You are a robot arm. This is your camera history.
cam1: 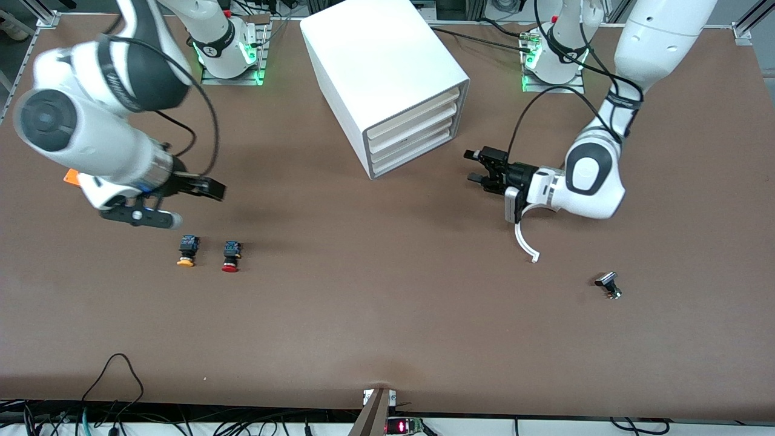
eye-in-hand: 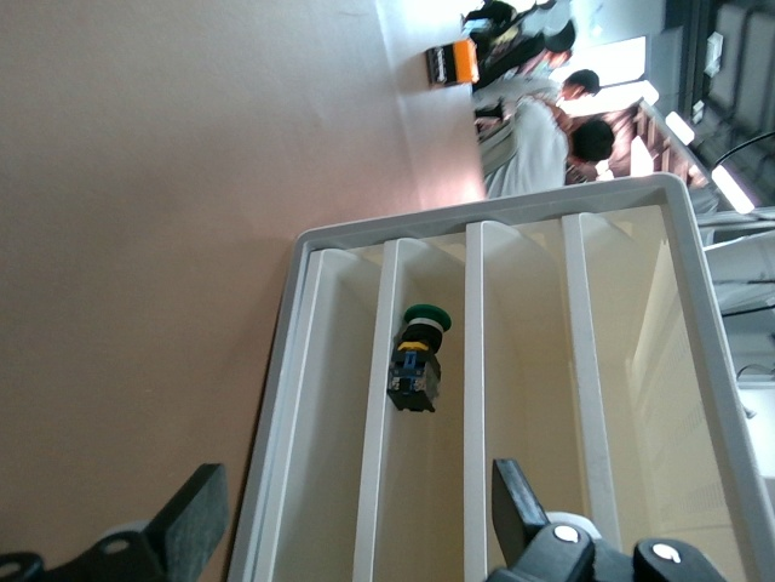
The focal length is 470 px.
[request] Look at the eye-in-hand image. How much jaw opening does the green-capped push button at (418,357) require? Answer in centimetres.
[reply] 3.7 cm
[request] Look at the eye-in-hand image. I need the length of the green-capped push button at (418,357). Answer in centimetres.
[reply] 8.3 cm
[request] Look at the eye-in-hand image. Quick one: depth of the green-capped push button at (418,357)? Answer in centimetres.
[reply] 33.9 cm
